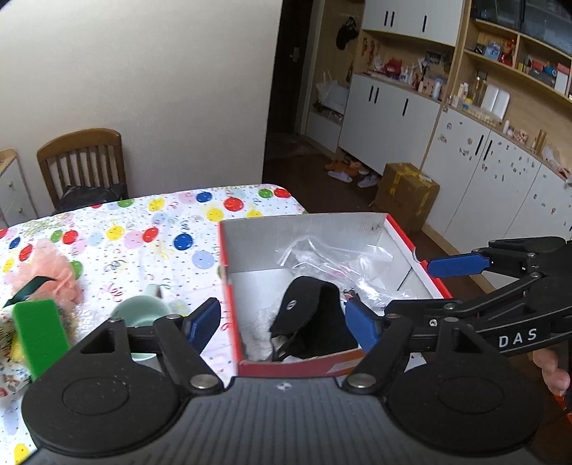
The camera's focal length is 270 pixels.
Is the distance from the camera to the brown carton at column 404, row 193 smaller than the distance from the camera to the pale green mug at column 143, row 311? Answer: No
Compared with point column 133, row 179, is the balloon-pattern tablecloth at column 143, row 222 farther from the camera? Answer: No
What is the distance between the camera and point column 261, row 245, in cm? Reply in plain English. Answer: Point column 261, row 245 sits about 41 cm away.
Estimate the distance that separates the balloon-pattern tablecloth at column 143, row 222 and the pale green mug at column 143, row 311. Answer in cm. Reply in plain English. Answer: My estimate is 27 cm.
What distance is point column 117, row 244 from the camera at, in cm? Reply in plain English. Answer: 44 cm or so.
